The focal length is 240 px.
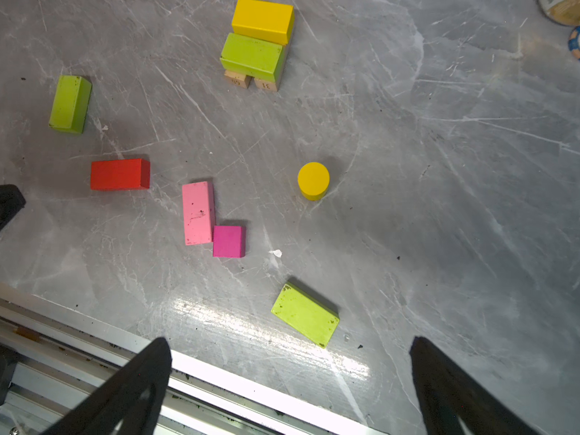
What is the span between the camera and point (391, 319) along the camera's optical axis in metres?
0.240

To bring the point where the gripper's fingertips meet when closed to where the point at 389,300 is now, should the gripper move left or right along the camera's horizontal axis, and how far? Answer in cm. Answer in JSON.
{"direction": "right", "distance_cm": 9.9}

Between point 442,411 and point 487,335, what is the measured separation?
0.206 meters

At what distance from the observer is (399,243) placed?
24.5 cm

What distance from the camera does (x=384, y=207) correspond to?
24.9 cm

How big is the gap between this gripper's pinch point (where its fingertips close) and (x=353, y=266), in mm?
165

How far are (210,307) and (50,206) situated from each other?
0.745 feet

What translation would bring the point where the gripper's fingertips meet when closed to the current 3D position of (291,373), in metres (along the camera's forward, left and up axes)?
(0.151, -0.003, -0.096)

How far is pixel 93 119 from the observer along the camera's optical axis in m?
0.292

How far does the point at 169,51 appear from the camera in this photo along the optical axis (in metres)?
0.288

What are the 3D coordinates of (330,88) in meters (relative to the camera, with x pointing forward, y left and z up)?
(0.264, -0.045, 0.133)

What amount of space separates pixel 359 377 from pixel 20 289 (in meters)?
0.388

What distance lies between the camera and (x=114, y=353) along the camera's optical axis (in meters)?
0.274

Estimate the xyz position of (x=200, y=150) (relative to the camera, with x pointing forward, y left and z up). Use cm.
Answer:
(27.4, 10.1, 7.1)

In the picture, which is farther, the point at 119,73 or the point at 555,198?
the point at 119,73

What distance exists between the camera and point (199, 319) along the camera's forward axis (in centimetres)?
26.0

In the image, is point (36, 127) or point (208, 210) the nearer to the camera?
point (208, 210)

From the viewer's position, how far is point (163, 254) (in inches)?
10.61

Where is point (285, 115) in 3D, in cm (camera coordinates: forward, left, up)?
(26.7, 0.6, 10.5)

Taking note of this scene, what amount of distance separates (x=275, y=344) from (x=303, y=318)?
4.4 centimetres

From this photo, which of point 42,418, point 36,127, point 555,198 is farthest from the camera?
point 36,127

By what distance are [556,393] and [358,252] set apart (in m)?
0.204

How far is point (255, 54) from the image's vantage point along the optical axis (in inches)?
9.60

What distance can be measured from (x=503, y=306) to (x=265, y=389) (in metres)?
0.241

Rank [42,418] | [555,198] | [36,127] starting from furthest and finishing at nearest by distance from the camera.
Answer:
[36,127]
[42,418]
[555,198]

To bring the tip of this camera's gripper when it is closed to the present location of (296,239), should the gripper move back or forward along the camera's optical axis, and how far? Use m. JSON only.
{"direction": "forward", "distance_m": 0.160}
